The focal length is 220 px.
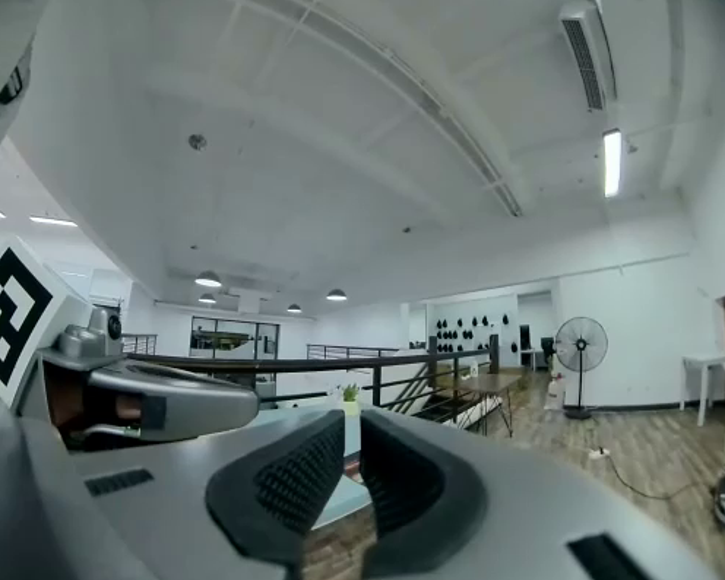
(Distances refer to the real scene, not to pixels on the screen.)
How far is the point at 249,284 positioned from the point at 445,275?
18.676ft

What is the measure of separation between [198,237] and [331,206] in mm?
3003

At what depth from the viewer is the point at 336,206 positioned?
3787 mm

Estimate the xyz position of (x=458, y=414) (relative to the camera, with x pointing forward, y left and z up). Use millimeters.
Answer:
(2563, -1295, -1647)

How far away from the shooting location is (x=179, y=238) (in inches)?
154.83

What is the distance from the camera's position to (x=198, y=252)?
454.2cm

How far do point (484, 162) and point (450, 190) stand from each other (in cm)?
96.0

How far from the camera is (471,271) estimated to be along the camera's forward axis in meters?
4.094

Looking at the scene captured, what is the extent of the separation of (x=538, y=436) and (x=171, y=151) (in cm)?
576.8

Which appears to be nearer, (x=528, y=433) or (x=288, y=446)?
(x=288, y=446)

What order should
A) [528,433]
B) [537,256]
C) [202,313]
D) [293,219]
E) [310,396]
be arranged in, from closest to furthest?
1. [310,396]
2. [528,433]
3. [537,256]
4. [293,219]
5. [202,313]

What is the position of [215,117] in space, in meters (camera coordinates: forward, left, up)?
(1.877, 1.661, 2.017)

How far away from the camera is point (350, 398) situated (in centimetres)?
108.0

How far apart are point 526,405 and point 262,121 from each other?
5.615 meters

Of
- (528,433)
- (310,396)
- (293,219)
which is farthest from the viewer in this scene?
(293,219)

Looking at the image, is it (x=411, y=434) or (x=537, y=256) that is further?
(x=537, y=256)

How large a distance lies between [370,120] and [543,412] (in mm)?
4623

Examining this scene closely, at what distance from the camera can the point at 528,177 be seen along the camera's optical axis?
2.665 metres

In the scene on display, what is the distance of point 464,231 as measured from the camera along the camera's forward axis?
4.296 m

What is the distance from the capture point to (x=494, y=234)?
12.549 ft

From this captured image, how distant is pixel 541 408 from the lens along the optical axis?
2.681m

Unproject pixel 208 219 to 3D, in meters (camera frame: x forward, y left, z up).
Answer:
(3.570, 2.911, 1.370)

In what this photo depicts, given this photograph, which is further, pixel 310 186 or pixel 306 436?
pixel 310 186
